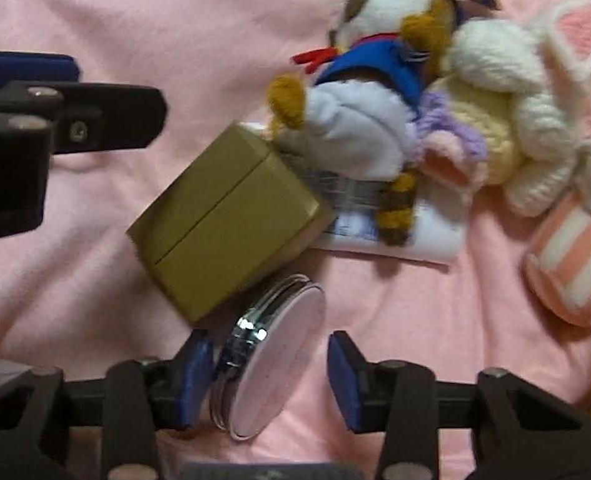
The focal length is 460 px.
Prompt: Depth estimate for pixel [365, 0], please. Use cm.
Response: Estimated at 18.5 centimeters.

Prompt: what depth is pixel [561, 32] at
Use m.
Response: That's 0.160 meters.

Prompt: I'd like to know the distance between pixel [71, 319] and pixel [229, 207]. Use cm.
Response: They're about 7.1 centimeters apart.

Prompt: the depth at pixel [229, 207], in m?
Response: The camera is 0.158 meters from pixel [229, 207].

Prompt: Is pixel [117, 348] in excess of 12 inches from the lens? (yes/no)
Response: No

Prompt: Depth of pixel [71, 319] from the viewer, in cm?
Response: About 15.6 centimeters.

